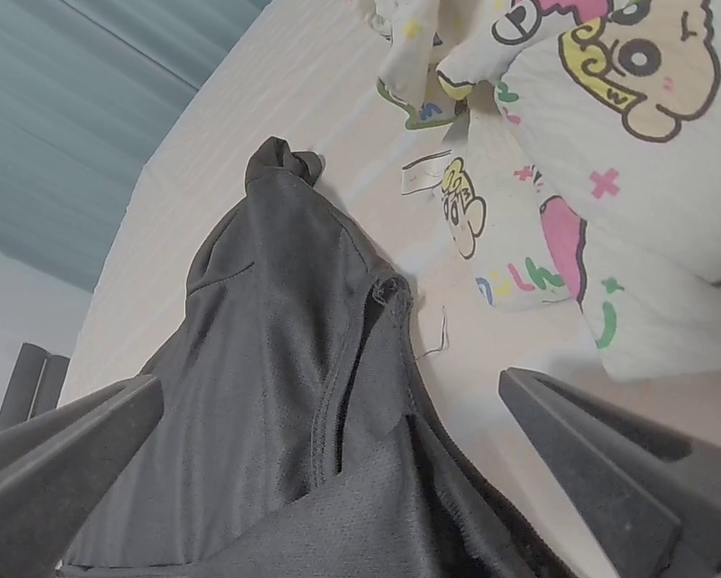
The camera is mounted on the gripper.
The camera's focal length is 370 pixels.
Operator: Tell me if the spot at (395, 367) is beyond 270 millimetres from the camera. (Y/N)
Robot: N
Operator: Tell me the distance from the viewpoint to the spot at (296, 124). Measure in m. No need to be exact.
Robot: 0.34 metres
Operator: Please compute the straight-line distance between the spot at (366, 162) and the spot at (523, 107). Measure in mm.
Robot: 152 millimetres
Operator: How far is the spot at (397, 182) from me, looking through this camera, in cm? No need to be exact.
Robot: 21 centimetres
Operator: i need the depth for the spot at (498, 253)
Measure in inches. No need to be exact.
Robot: 5 inches
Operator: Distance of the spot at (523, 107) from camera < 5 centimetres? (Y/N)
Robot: N
